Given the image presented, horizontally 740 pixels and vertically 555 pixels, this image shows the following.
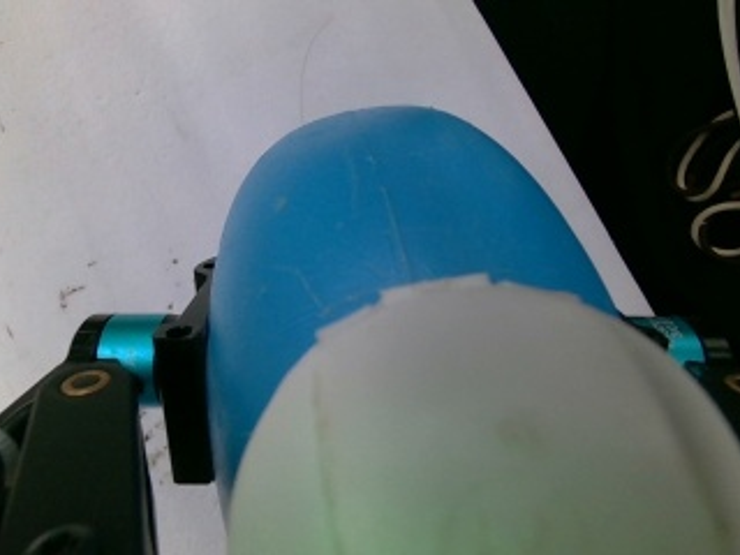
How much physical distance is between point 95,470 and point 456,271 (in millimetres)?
60

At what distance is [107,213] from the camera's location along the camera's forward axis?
0.789 ft

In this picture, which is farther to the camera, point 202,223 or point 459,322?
point 202,223

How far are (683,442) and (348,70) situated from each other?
0.227 m

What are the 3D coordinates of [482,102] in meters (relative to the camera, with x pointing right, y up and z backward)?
(0.055, 0.086, -0.249)

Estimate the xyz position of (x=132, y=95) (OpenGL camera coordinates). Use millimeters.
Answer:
(-120, 92, -246)

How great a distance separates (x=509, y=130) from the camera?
248mm

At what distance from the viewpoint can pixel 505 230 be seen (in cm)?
9.2

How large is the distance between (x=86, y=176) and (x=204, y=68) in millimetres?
80

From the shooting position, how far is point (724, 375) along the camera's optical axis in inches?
3.66

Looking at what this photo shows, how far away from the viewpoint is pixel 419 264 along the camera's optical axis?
0.083m

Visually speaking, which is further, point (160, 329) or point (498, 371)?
point (160, 329)

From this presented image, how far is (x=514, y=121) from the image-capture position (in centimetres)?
24.8

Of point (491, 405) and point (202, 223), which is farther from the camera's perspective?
point (202, 223)

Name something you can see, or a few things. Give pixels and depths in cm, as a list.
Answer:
- domed white cap (498, 426): 6.3 cm

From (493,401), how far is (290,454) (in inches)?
1.06

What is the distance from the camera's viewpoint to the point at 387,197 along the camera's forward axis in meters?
0.093

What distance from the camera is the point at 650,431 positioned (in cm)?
6.5
